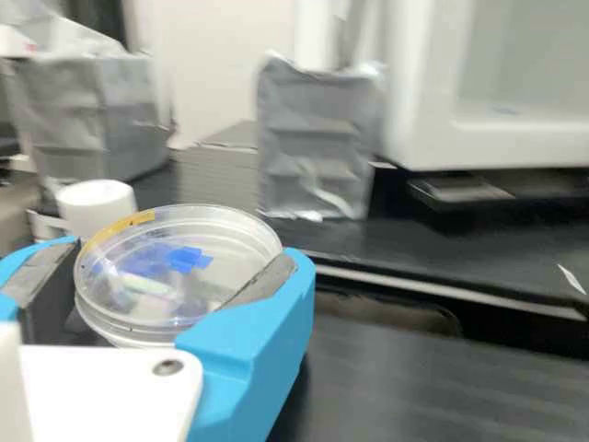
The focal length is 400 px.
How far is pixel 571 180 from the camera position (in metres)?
0.373

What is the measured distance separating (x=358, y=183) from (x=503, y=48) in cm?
41.0

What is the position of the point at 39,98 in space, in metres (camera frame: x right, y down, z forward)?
(-0.229, -0.109, 0.359)

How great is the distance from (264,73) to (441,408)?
0.783 feet

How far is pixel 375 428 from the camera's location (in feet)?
0.470

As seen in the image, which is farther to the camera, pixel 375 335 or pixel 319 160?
pixel 319 160

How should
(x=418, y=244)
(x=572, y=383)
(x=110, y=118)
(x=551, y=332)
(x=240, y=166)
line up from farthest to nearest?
1. (x=240, y=166)
2. (x=110, y=118)
3. (x=418, y=244)
4. (x=551, y=332)
5. (x=572, y=383)

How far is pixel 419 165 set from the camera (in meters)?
0.320

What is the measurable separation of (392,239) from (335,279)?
0.186 feet

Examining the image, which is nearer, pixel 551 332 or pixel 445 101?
pixel 551 332

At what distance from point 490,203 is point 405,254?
0.271 feet

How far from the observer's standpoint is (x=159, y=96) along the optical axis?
0.426m

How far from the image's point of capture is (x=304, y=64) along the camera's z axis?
0.935ft

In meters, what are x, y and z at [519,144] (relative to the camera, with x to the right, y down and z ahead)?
(0.185, -0.064, 0.339)

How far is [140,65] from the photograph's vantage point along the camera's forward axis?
0.391 m

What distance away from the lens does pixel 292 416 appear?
0.483 feet

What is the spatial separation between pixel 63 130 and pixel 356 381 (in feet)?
1.129

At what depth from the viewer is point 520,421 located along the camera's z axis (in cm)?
14.6

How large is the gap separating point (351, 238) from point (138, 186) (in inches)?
8.85

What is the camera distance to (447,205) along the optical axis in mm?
296

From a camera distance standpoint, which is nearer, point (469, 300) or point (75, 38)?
point (469, 300)

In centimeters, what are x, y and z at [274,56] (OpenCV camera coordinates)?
(-1.7, -11.7, 28.7)

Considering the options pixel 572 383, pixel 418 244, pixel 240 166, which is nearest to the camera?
pixel 572 383
